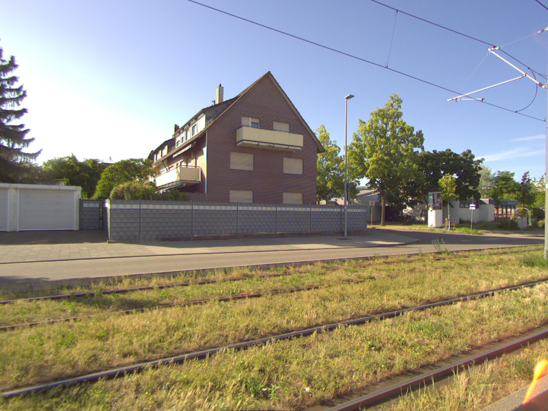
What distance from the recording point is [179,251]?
12.3 m

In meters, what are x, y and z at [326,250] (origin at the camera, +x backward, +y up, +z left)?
(-13.68, -1.75, -2.11)

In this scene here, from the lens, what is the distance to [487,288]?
715 cm

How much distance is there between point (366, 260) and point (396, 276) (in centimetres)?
299

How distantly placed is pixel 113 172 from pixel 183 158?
10110 millimetres

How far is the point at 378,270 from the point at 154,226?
1097 centimetres

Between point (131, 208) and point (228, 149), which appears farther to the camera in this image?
point (228, 149)

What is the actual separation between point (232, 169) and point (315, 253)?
46.8ft

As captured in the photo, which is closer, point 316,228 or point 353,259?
point 353,259

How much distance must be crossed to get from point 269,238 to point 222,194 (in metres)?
8.04

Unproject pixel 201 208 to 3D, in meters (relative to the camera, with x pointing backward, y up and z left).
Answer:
(-17.19, -0.12, 3.71)

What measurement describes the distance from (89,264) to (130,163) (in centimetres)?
2788

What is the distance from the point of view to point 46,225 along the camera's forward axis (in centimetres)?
1695

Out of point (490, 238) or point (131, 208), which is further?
point (490, 238)

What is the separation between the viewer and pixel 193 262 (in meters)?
9.86

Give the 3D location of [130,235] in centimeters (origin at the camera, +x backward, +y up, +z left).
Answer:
(-1536, -134, 666)

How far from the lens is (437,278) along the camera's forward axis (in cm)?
768

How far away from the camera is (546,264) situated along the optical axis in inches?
394

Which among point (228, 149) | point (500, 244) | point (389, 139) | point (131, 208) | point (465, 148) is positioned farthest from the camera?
point (465, 148)

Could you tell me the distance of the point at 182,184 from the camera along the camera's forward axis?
83.3ft

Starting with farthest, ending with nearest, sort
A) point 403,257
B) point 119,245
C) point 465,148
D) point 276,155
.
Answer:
point 465,148 > point 276,155 > point 119,245 > point 403,257

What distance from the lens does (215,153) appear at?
2447 centimetres

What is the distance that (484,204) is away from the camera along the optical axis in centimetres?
5258
